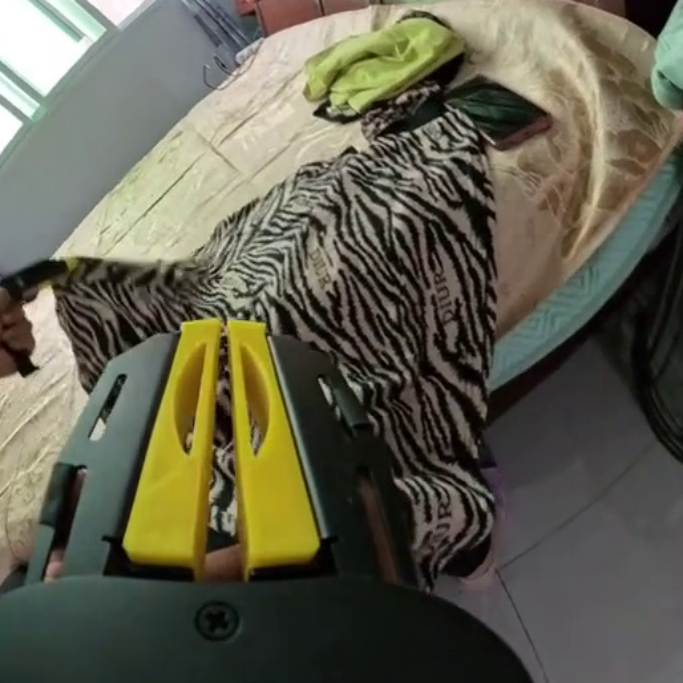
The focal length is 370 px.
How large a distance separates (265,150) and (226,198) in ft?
0.56

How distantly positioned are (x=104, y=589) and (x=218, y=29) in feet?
10.02

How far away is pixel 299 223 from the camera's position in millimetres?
582

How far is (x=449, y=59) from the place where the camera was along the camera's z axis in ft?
1.96

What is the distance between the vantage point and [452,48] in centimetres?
57.7

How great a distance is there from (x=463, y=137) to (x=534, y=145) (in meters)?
0.11

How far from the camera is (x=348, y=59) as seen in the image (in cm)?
71.4

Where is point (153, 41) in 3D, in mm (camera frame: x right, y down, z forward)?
(-1160, -2170, 1897)

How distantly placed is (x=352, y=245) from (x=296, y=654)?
477mm

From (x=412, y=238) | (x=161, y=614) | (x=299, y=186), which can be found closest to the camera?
(x=161, y=614)

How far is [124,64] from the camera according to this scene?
189.7cm

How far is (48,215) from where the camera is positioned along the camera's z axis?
7.367ft

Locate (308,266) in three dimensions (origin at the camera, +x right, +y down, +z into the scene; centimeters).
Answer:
(-4.2, -10.3, 50.5)

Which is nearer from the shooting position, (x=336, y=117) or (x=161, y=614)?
(x=161, y=614)

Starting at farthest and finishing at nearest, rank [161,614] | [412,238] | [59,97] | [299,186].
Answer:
[59,97], [299,186], [412,238], [161,614]

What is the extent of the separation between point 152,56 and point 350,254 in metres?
2.74

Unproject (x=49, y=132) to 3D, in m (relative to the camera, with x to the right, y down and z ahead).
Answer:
(-2.037, -1.618, 1.902)

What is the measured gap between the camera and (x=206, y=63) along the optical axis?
7.111 feet

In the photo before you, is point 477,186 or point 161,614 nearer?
point 161,614

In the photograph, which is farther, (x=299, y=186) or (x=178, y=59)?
(x=178, y=59)

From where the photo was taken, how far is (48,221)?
2.27 metres

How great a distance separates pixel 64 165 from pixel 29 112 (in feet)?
1.80

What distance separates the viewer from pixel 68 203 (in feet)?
7.47
